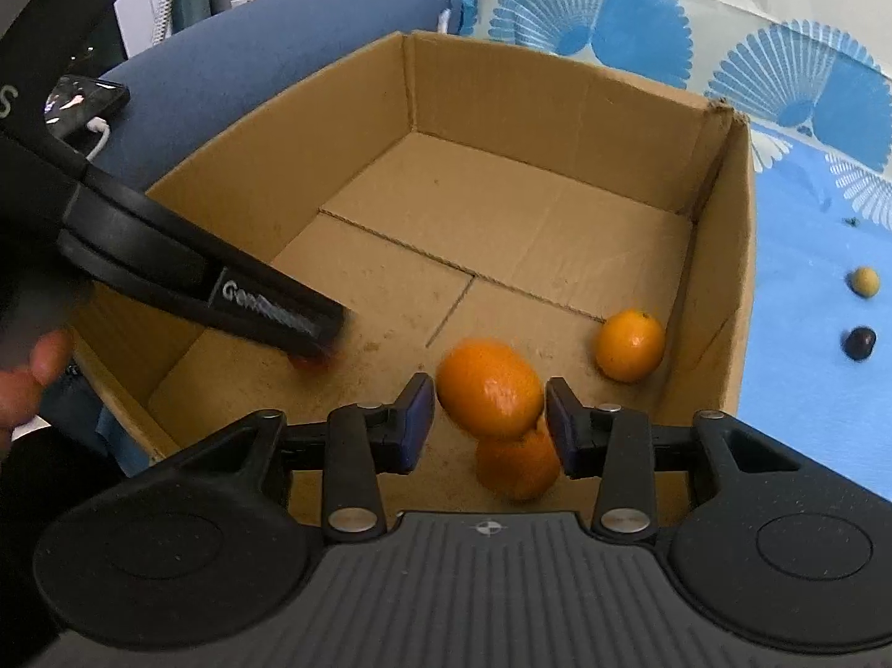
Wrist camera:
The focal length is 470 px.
To fit around the small orange at (630, 345), the fingers should spread 0.038m.
The distance from the camera to the open cardboard box at (735, 260) is 0.186m.
From the camera's viewpoint, the farther of the blurred orange at (489, 387) and the small orange at (630, 345) is the small orange.
